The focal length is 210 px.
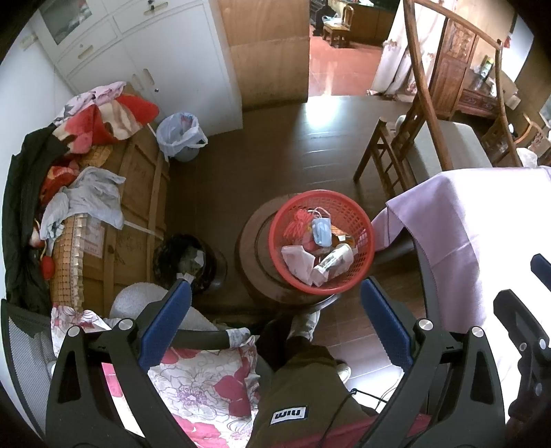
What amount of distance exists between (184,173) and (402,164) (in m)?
1.127

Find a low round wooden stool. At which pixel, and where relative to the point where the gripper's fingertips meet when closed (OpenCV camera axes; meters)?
(248, 248), offset (-0.075, 0.040, 0.446)

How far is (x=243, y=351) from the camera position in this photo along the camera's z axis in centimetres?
35.6

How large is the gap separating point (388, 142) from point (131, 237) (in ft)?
3.430

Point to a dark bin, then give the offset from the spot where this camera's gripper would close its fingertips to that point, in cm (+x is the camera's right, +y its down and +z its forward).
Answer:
[187, 261], offset (-39.0, 14.4, 74.2)

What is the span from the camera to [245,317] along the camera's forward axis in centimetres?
86.4

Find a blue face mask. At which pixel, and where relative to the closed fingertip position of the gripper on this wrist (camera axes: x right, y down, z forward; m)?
[322,231], offset (0.097, -0.014, 0.309)

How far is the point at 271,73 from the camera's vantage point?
1.236 metres

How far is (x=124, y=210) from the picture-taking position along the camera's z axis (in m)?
0.684

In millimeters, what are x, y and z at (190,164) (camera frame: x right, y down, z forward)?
(-522, -347, 1186)

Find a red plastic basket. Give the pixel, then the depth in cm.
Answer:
(362, 214), 40.4 cm

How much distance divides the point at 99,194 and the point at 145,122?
0.373 metres

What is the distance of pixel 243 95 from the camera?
4.485 feet

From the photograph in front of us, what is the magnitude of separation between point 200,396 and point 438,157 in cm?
72.6

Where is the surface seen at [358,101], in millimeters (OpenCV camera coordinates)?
(648, -936, 1386)

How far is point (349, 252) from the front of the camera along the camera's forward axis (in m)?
0.407

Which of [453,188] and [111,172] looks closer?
[453,188]

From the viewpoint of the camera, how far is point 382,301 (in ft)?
0.275

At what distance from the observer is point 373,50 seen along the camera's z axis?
206.1 cm

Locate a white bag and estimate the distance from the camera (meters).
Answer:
(182, 137), 0.974 meters

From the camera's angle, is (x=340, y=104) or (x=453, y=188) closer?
(x=453, y=188)

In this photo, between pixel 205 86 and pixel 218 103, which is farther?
pixel 218 103
